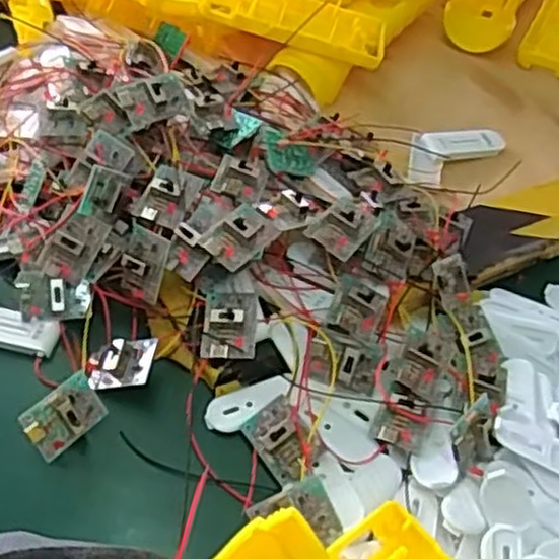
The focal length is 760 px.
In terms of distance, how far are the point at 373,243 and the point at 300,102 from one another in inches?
5.34

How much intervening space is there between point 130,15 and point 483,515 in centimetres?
40.3

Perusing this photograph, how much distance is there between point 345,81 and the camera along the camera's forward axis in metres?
0.53

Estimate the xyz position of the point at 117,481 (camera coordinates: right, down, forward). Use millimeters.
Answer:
(-76, 94, 356)

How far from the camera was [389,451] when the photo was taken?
0.35m

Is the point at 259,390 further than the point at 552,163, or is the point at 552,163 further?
the point at 552,163

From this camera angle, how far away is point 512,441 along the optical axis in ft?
1.10

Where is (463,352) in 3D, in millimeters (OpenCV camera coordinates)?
(92, 36, 384)

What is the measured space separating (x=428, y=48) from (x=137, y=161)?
268 mm

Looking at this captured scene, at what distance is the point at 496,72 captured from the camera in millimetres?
545

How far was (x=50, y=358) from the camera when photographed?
385 millimetres

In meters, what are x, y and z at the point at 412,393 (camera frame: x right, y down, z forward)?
(0.062, 0.053, 0.358)

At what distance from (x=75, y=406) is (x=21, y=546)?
0.329 feet

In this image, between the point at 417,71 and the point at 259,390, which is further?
the point at 417,71

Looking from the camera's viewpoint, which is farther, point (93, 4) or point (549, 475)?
point (93, 4)

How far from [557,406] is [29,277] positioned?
26.6 cm

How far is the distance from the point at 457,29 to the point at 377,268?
0.895 ft

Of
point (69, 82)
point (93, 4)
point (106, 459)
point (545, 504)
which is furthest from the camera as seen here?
point (93, 4)

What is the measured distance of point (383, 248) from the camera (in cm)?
39.4

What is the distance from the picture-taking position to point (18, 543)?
257 mm

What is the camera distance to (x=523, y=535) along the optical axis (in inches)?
12.47

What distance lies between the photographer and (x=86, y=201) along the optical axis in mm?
382

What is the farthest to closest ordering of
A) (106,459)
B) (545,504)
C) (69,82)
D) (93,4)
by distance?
1. (93,4)
2. (69,82)
3. (106,459)
4. (545,504)
